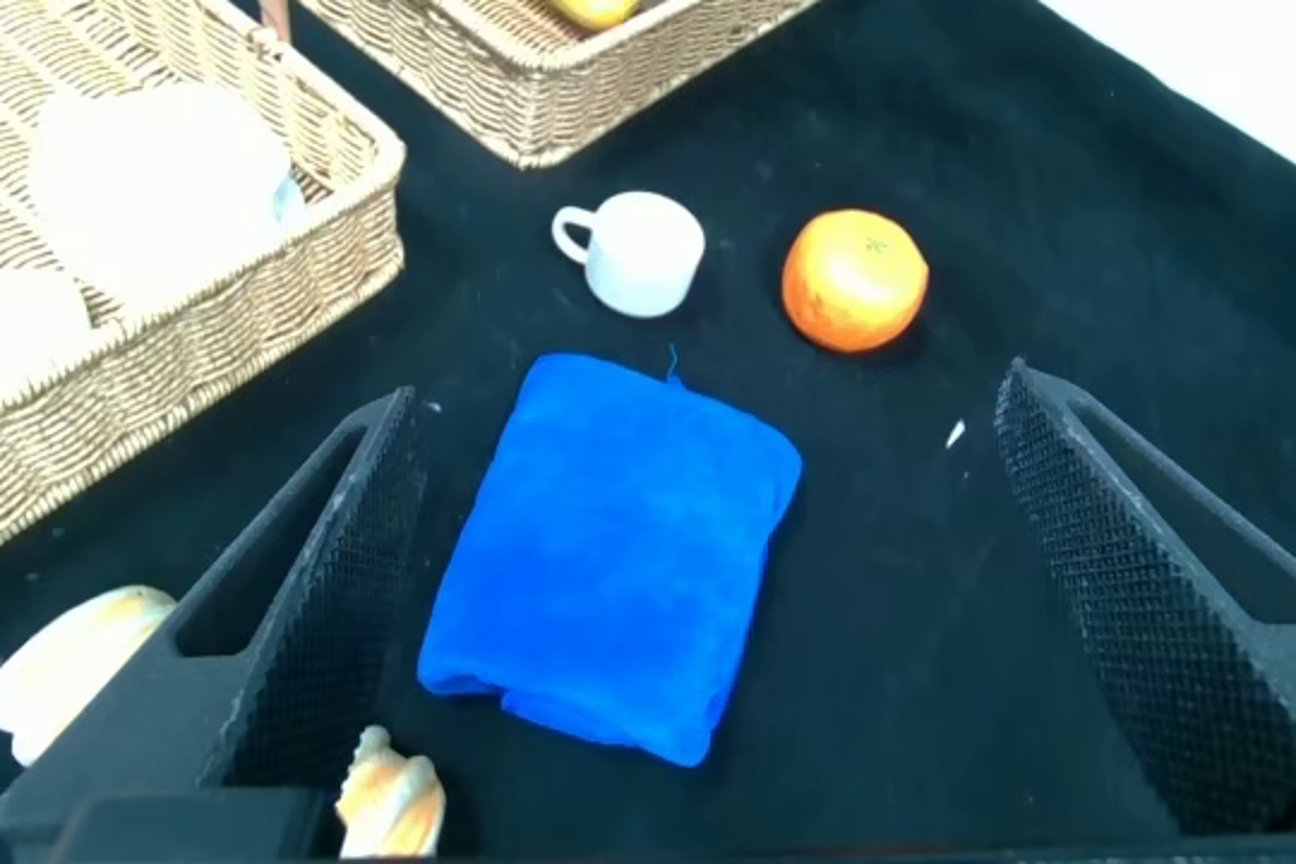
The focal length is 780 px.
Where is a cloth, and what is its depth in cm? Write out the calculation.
Location: (613, 541)
Endpoints: (476, 500), (759, 591)
Apparent size = sqrt((759 - 476)**2 + (591 - 500)**2) = 297 px
Actual size ~ 11.7 cm
Distance = focal length * actual size / apparent size = 780 * 11.7 / 297 = 30.7 cm
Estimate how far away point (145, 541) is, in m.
0.289
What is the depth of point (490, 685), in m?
0.257
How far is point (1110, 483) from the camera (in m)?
0.097
